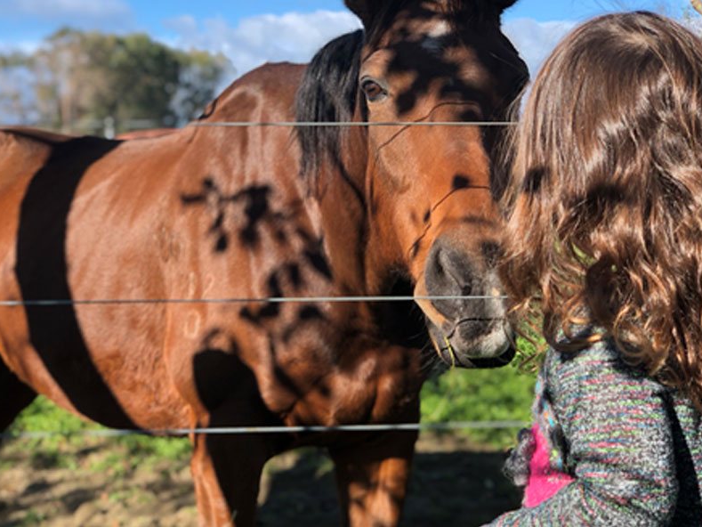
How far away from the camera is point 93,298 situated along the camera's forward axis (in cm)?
317

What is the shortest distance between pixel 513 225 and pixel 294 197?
1.47 m

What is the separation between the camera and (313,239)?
8.87 ft

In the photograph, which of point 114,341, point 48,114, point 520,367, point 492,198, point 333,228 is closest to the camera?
point 520,367

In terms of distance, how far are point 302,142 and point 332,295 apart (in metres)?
0.49

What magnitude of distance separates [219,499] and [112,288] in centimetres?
89

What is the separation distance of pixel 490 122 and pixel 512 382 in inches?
176

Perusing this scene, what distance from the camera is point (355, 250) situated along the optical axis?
2656 millimetres

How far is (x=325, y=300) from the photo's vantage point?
2.46 m

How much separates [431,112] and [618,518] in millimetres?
1317

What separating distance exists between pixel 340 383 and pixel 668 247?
1569 mm

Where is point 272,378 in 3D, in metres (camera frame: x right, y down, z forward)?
(-0.24, 0.36, 2.67)

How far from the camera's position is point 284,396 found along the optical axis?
2667 millimetres

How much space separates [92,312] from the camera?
3.23 metres

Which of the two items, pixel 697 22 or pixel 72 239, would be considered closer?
pixel 697 22

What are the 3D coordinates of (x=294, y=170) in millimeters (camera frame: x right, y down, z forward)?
(-180, -299, 2766)

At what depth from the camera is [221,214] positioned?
2.83m

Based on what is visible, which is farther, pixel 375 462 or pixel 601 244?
pixel 375 462

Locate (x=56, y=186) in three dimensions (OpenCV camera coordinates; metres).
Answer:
(-1.20, -0.31, 3.53)

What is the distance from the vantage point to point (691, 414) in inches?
48.5

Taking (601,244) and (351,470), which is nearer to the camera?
(601,244)

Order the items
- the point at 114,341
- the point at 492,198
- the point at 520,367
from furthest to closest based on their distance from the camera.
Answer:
the point at 114,341 > the point at 492,198 > the point at 520,367

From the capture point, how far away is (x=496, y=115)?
7.62 feet
